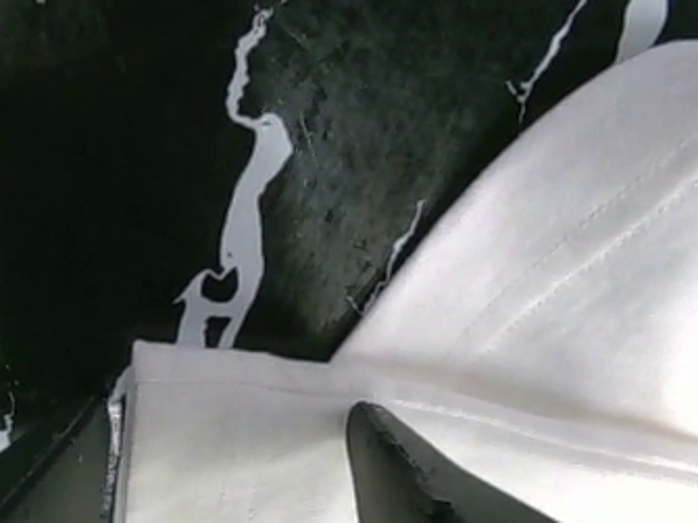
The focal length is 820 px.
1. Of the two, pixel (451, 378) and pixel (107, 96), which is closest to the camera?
pixel (107, 96)
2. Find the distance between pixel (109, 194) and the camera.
5.2in
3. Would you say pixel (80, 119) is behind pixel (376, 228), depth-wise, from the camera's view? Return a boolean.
false
